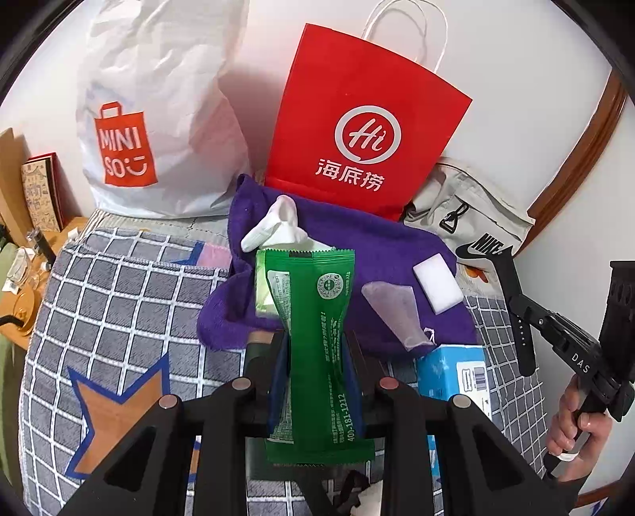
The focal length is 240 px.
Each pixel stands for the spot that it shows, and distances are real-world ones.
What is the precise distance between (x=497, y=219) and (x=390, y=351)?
35.2 centimetres

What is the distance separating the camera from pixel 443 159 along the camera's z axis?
0.330 meters

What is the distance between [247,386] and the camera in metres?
0.077

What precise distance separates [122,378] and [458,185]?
0.528 m

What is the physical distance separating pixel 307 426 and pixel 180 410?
59mm

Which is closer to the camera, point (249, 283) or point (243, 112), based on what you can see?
point (249, 283)

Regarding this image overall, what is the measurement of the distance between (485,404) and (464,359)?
69 millimetres

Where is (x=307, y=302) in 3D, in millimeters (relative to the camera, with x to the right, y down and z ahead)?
(-3, 14, 125)

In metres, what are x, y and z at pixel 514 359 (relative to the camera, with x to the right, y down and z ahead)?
(0.406, 0.168, 0.345)

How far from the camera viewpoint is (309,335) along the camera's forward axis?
118 mm

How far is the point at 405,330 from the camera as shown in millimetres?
269

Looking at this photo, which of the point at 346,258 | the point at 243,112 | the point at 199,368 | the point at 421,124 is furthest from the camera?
the point at 243,112

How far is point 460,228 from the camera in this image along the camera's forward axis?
376 millimetres

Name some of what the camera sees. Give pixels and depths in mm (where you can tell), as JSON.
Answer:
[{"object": "wooden bedside stand", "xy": [9, 305]}, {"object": "purple towel", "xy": [381, 246], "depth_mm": 378}, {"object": "green snack packet", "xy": [314, 337], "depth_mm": 117}, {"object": "blue box", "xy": [453, 373], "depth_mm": 223}, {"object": "white Miniso bag", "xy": [155, 115], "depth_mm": 146}]

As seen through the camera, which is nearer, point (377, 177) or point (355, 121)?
point (355, 121)

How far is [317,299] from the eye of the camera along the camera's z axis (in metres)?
0.126

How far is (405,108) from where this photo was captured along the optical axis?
228mm

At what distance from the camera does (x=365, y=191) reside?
0.335 metres
